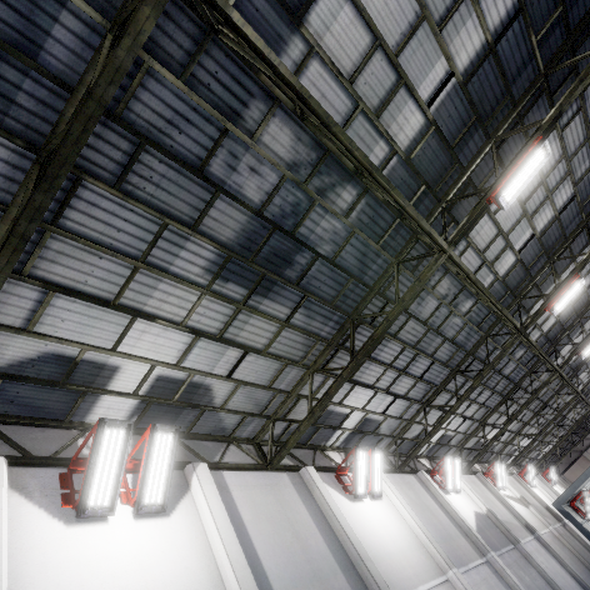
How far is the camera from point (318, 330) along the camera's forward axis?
1065 cm

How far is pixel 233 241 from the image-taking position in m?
8.01

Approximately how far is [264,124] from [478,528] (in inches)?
708

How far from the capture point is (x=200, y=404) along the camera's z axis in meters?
9.98

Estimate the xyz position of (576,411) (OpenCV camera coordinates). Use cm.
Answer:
(2449, 1017, 3280)

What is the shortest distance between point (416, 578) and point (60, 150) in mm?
12912

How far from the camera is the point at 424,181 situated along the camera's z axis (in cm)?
954

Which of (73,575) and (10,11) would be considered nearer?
(10,11)

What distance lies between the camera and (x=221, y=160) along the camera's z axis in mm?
7071

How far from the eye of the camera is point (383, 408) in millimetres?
14857

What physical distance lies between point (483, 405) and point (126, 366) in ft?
59.6

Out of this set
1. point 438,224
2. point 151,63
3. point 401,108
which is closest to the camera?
point 151,63

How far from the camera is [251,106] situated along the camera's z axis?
684 cm

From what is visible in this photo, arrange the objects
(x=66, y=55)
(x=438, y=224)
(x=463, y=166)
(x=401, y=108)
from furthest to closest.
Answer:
1. (x=438, y=224)
2. (x=463, y=166)
3. (x=401, y=108)
4. (x=66, y=55)

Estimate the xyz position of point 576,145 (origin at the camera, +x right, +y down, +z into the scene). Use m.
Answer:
(8.71, -4.58, 11.95)

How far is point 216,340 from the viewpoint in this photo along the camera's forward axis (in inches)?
356

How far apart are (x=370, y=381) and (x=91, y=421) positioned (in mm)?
8340

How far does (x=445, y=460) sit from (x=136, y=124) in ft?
59.3

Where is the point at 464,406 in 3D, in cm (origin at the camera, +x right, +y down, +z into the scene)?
(838, 554, 1900)

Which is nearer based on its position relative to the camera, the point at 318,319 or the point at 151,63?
the point at 151,63

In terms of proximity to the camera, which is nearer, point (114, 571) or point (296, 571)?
point (114, 571)

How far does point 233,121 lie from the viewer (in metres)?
6.82

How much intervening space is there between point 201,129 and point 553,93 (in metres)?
9.30
